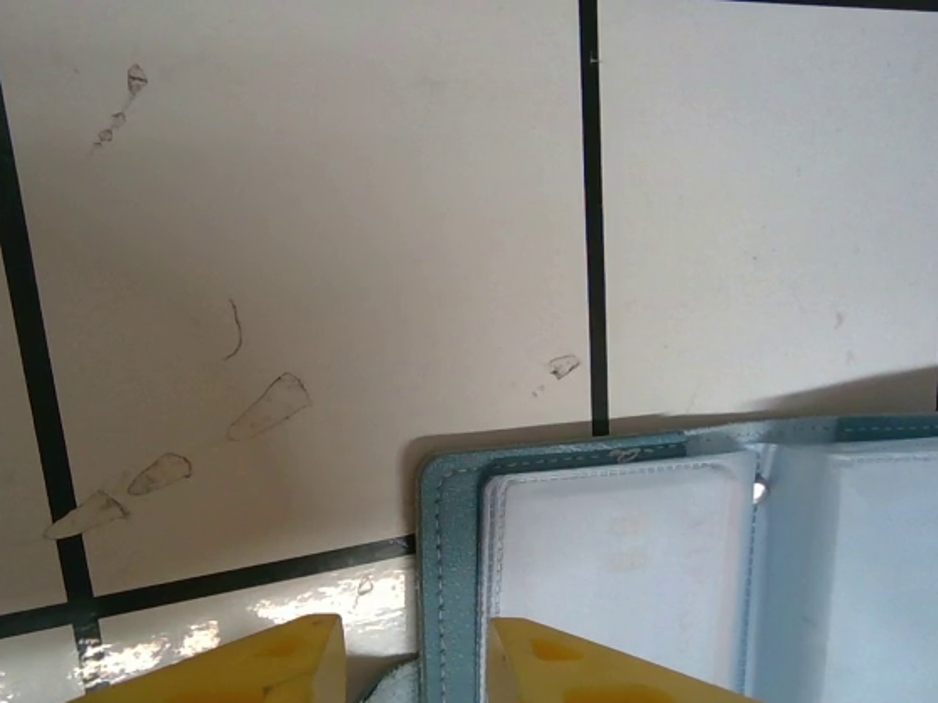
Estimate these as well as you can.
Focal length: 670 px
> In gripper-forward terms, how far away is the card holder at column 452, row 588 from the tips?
2.9 centimetres forward.
